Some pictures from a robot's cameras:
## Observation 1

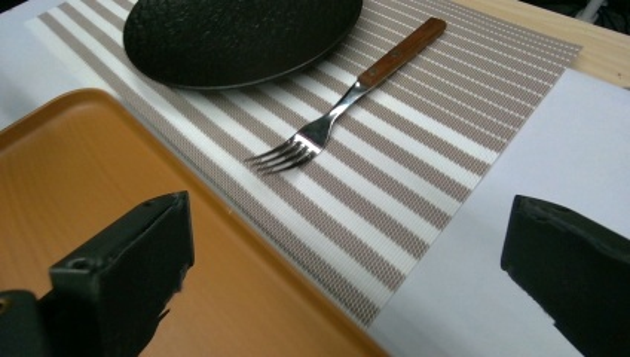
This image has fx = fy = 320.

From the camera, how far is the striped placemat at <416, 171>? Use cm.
20.6
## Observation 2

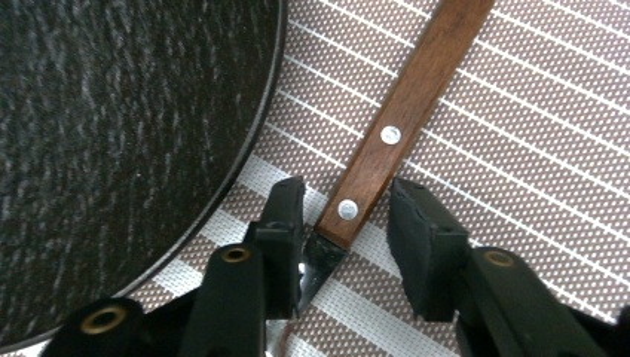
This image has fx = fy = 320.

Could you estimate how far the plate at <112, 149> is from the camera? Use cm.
11.0
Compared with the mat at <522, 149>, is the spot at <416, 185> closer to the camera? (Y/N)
Y
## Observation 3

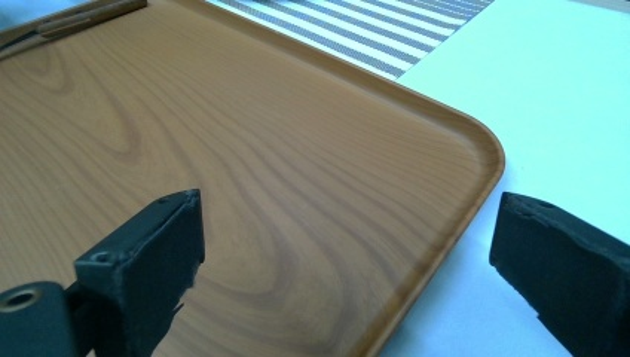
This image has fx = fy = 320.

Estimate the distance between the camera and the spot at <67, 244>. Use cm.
15.4
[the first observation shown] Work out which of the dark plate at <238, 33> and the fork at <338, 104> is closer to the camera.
fork
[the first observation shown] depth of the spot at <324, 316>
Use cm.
16.2
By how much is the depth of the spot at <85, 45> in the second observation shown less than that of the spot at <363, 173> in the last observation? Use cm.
5.8
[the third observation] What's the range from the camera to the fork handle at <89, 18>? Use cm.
29.9
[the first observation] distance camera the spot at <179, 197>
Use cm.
8.2
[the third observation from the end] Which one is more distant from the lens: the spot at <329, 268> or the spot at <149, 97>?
spot at <149, 97>
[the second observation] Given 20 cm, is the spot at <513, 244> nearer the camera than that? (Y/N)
Y
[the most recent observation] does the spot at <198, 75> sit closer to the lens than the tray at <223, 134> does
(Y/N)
N
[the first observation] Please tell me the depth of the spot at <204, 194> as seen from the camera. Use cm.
20.4
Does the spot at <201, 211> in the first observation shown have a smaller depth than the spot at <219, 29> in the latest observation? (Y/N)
Y
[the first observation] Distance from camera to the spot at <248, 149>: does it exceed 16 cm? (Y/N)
Y
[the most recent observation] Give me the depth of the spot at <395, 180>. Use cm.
17.2
